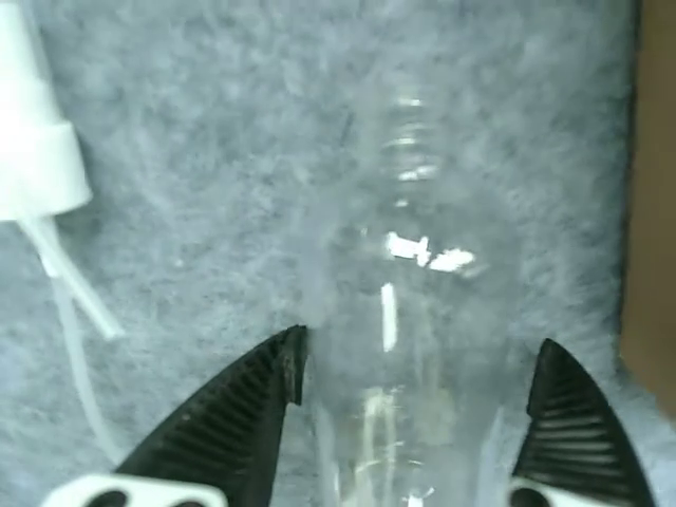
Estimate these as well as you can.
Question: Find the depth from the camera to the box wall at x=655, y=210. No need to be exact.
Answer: 10 centimetres.

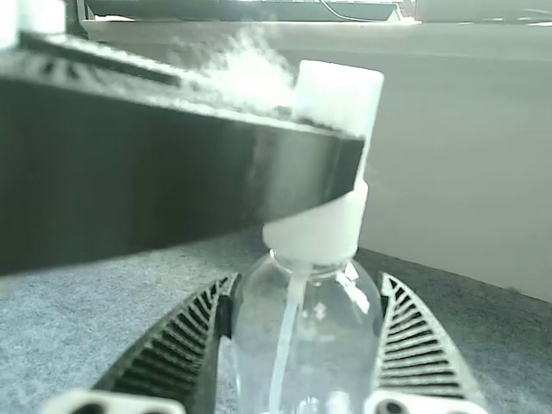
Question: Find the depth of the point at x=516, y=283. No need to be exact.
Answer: 43 centimetres.

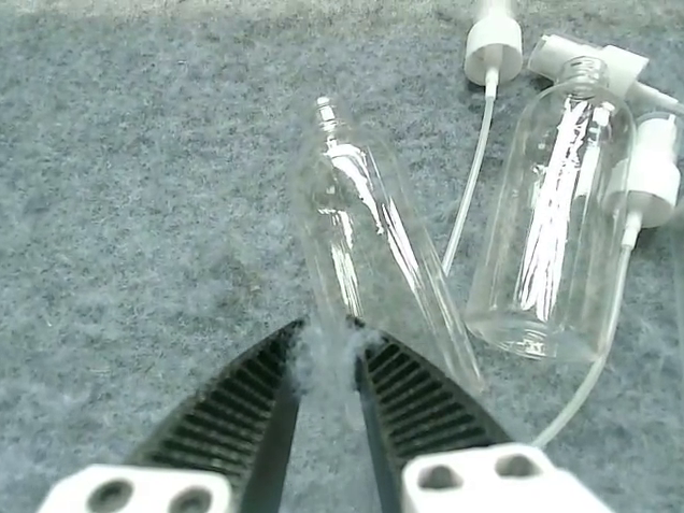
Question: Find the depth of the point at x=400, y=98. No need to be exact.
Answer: 21 centimetres.

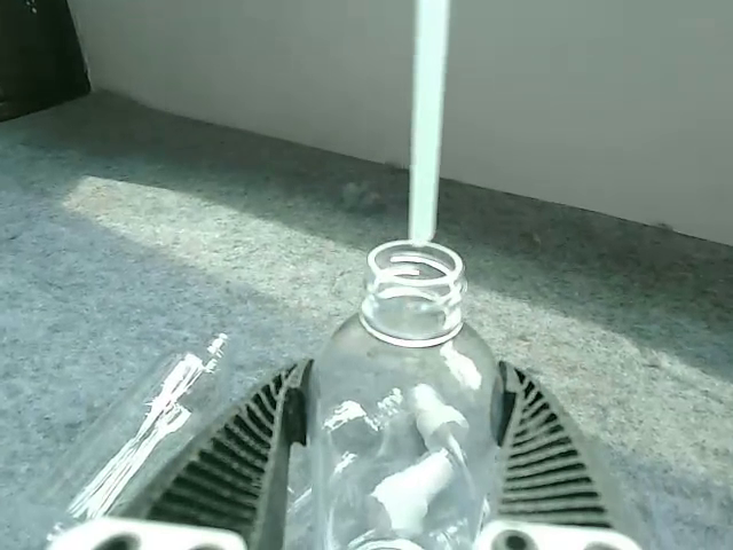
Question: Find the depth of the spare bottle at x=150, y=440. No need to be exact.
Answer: 25 centimetres.

